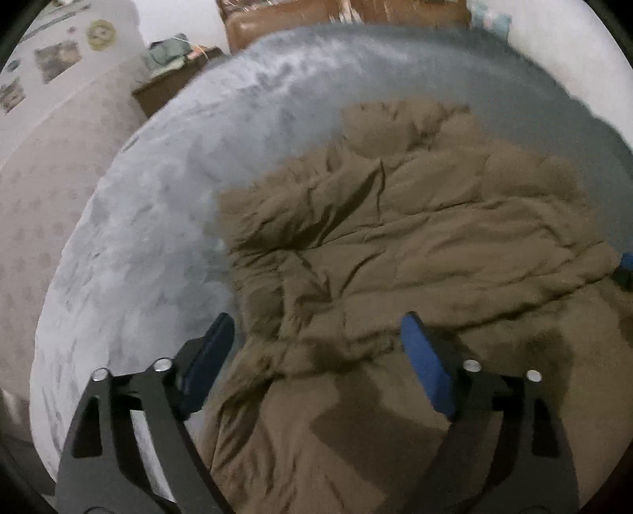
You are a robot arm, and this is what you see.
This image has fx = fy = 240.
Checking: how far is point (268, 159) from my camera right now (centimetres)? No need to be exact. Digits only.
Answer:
32
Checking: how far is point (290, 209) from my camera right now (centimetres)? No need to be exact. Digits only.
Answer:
19
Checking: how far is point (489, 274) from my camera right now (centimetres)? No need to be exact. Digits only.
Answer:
14
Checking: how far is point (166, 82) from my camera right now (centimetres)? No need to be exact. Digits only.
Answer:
120
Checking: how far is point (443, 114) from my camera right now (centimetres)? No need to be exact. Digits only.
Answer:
26
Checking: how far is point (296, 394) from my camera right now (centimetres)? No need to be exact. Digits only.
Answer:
15
